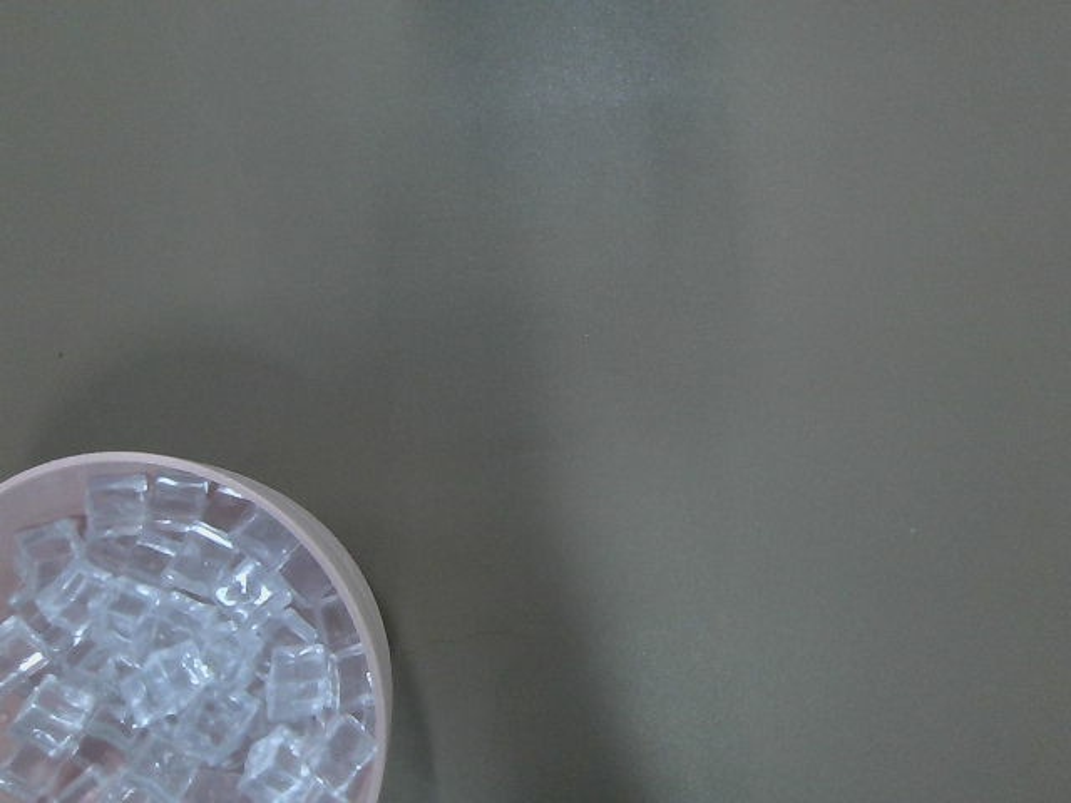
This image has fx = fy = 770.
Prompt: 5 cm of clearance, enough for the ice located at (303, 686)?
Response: yes

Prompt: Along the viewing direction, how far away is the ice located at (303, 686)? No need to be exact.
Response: about 32 cm

